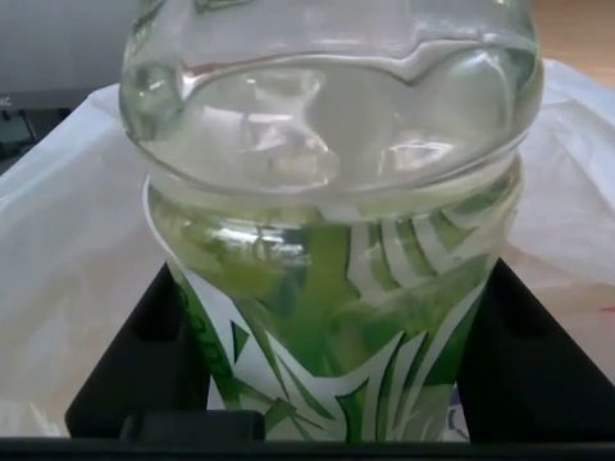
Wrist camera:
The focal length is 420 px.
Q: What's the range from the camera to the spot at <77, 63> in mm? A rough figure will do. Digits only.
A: 361
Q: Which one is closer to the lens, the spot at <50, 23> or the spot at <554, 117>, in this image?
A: spot at <554, 117>
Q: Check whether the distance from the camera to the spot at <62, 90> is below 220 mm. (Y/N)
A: N.
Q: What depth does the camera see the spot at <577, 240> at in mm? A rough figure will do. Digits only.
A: 175
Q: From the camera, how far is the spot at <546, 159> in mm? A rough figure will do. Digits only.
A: 172
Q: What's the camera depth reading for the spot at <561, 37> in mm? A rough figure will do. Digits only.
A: 326
